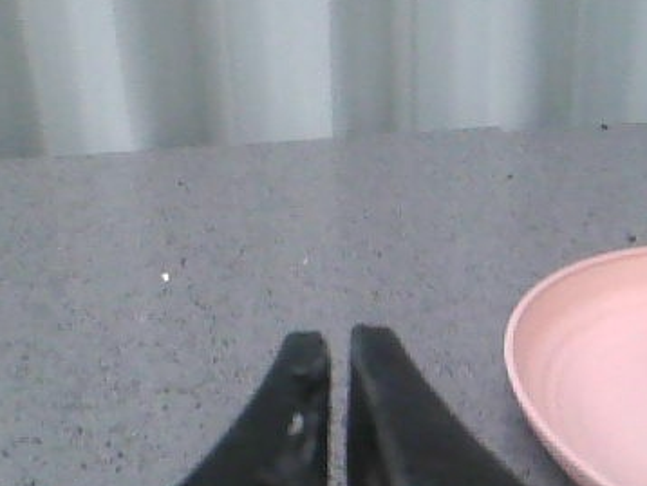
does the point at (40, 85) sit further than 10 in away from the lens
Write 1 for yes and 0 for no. 1
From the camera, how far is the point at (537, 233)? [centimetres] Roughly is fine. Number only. 50
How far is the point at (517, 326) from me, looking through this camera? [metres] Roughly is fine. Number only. 0.36
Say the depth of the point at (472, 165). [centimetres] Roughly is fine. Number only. 61
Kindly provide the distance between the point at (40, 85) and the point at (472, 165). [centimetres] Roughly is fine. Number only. 32
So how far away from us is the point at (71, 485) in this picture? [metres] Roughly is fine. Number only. 0.32
